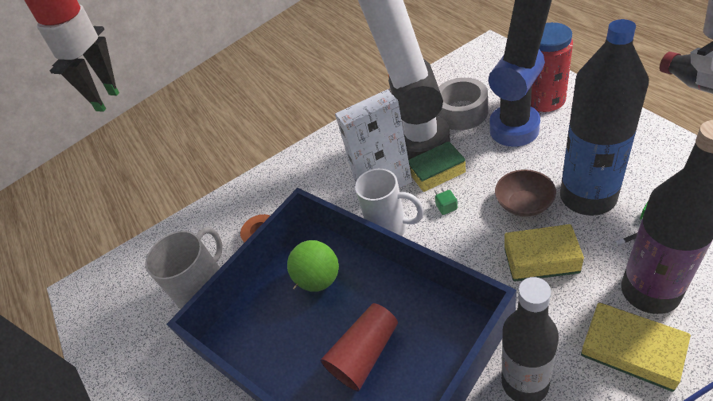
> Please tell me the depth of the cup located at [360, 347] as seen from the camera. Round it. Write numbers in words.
twenty-eight inches
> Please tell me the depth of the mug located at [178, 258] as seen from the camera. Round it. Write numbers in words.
thirty-four inches
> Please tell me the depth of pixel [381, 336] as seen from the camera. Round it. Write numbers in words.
twenty-eight inches
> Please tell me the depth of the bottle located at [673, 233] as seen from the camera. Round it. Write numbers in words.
twenty-three inches
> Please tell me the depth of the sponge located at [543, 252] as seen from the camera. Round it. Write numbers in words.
thirty inches
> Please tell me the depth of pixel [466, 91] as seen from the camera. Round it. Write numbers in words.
forty-two inches
